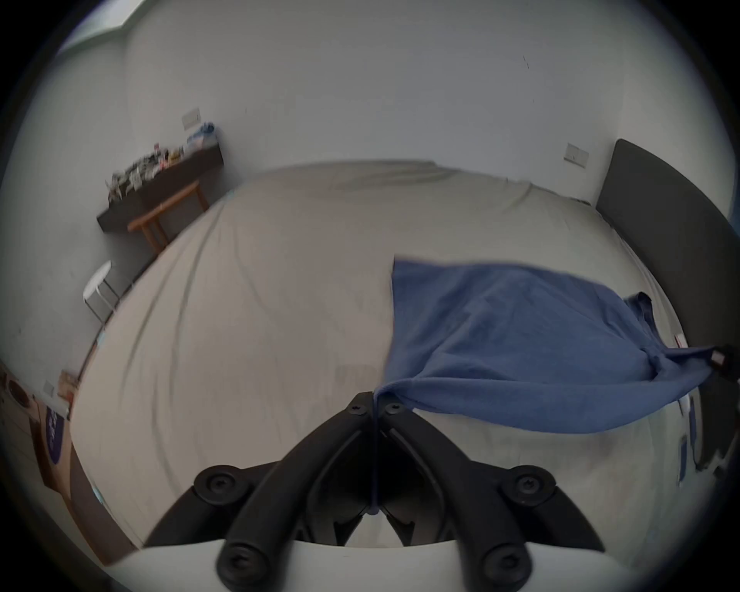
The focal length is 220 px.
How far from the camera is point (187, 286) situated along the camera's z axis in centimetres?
35.7

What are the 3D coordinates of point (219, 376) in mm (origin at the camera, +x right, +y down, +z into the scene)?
(-211, 111, 246)

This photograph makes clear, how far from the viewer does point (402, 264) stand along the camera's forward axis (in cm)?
37.7

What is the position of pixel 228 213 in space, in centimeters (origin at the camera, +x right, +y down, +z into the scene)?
(-43.7, -25.7, 55.6)

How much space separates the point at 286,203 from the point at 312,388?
1.732 feet

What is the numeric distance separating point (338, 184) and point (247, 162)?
904 millimetres

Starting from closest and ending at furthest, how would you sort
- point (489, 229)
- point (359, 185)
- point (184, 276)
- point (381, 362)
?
point (381, 362)
point (184, 276)
point (489, 229)
point (359, 185)

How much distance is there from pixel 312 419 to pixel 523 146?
4.425ft

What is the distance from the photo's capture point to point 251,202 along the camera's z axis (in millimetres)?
596

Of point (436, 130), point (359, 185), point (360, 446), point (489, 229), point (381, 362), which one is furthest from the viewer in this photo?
point (436, 130)

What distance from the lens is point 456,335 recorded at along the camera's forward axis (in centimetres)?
25.2

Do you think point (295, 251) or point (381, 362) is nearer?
point (381, 362)

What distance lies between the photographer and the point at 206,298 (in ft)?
1.108

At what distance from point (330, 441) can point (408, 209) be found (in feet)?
1.819

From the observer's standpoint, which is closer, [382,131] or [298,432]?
[298,432]

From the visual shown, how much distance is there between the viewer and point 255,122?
85.1 cm

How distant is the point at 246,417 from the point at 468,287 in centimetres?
35.7

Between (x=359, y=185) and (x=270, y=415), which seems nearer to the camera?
(x=270, y=415)

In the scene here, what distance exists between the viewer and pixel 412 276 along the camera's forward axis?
34.6 cm

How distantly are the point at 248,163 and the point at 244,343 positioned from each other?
4.316 ft

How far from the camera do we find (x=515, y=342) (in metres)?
0.245

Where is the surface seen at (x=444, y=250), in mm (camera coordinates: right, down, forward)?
(151, -94, 423)

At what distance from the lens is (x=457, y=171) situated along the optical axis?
2.584ft
